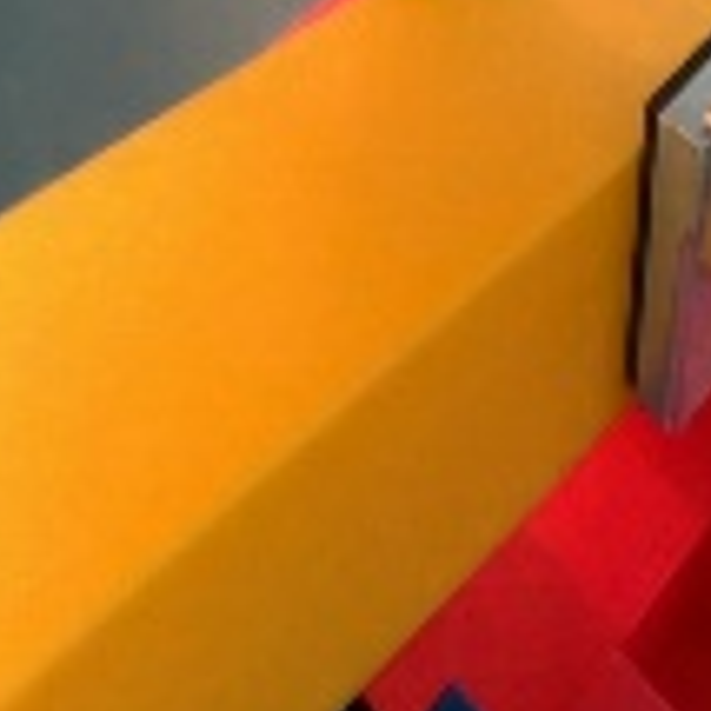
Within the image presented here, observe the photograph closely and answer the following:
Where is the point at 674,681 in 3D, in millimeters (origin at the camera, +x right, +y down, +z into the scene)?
(67, 51, 209)

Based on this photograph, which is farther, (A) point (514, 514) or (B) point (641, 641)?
(B) point (641, 641)

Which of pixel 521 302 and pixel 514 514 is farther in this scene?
pixel 514 514

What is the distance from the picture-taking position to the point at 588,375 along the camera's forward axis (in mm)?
124

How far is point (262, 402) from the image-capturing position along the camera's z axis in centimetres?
9.3

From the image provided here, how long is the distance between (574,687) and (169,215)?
0.363 feet

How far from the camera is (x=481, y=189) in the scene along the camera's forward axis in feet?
0.353

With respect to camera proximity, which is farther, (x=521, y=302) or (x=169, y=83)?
(x=169, y=83)

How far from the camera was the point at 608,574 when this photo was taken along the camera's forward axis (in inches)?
7.59

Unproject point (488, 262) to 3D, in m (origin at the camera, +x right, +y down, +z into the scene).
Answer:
(0.013, -0.007, 0.101)

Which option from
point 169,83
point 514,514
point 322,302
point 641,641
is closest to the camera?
point 322,302

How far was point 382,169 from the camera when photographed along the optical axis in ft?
0.360

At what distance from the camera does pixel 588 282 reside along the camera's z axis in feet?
0.374

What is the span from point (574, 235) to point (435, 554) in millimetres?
31

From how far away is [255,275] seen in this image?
0.102 m

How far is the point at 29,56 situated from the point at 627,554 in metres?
0.235

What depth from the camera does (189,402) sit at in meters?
0.093

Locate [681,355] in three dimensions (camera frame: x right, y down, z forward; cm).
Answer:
(3.9, 0.0, 12.0)

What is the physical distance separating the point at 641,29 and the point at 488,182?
0.029m

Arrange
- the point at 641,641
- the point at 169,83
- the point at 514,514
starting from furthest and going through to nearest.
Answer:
the point at 169,83 > the point at 641,641 > the point at 514,514

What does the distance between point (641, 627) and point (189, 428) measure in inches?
5.01

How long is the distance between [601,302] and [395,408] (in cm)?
3.3

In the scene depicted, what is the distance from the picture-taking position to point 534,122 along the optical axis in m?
0.113
